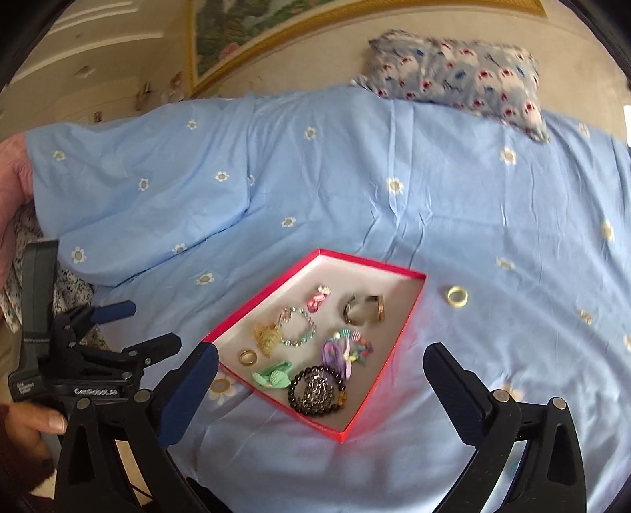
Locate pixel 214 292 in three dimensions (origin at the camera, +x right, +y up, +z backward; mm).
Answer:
(-205, -70, -466)

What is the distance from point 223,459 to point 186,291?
0.39m

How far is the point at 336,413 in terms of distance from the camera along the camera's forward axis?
0.20 m

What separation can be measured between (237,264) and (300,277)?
201 mm

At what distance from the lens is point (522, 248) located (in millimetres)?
387

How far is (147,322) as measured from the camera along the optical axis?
393mm

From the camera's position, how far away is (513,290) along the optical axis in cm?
30.8

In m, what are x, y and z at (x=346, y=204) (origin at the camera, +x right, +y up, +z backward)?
(0.082, 0.139, -0.649)

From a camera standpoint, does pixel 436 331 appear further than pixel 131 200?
No

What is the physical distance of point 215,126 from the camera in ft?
2.78

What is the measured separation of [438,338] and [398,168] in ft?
1.49

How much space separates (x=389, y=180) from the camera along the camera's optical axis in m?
0.58

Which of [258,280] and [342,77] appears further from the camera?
[342,77]

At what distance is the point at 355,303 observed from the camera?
0.36 m

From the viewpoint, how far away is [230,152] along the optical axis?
2.812 ft

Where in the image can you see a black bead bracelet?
(316, 388)

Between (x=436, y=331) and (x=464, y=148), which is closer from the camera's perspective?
(x=436, y=331)

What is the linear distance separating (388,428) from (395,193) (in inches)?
20.53
